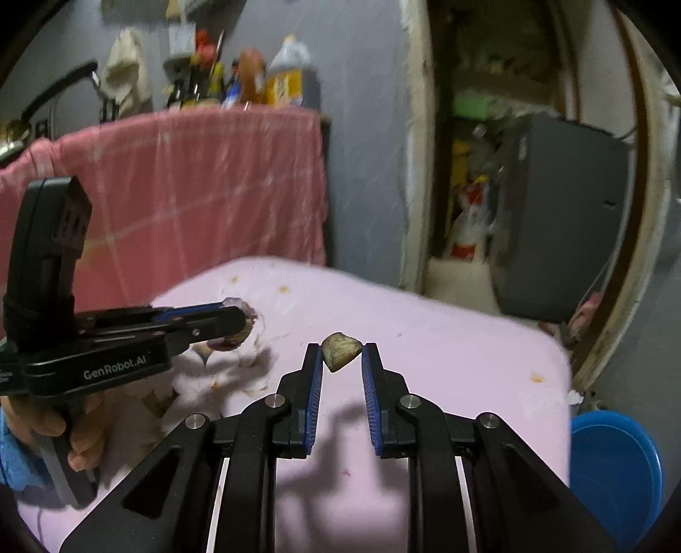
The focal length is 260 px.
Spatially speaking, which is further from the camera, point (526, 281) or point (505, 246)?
point (505, 246)

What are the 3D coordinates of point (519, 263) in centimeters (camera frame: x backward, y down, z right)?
(-86.0, -7.9, 72.2)

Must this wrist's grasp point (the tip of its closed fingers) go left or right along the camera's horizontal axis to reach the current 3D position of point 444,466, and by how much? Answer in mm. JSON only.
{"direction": "right", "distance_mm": 26}

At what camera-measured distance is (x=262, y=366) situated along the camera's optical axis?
0.675 feet

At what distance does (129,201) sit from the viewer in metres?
0.240

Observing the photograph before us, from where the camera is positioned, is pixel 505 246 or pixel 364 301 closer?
pixel 364 301

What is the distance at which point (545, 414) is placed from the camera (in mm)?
130

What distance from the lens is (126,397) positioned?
14.8cm

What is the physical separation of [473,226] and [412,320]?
53.83 inches

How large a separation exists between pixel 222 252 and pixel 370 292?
0.270m

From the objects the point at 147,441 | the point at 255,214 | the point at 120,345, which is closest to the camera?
the point at 120,345

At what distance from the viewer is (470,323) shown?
24.0cm

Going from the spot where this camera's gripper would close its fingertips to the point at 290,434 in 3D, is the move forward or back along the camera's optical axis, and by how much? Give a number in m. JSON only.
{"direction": "back", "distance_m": 0.061}

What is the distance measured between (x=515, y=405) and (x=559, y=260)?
38.67 inches

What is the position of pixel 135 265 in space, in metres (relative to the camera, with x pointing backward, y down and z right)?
(-0.274, -0.025, -0.273)

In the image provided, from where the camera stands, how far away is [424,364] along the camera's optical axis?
197 mm

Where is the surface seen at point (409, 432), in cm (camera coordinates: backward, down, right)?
(-7.0, 4.6, 2.2)

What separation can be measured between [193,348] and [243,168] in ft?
1.041

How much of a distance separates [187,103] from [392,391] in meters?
0.805

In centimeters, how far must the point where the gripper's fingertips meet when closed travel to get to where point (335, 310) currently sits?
14.0

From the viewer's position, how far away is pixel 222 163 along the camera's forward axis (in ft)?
1.173

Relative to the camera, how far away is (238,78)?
473 millimetres

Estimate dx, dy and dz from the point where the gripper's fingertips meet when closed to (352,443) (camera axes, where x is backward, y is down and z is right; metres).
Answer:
(-0.011, 0.063, 0.008)

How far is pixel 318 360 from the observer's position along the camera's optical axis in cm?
10.7

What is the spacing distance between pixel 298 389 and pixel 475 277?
143.1cm

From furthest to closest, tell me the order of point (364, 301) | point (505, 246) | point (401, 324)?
point (505, 246) > point (364, 301) > point (401, 324)
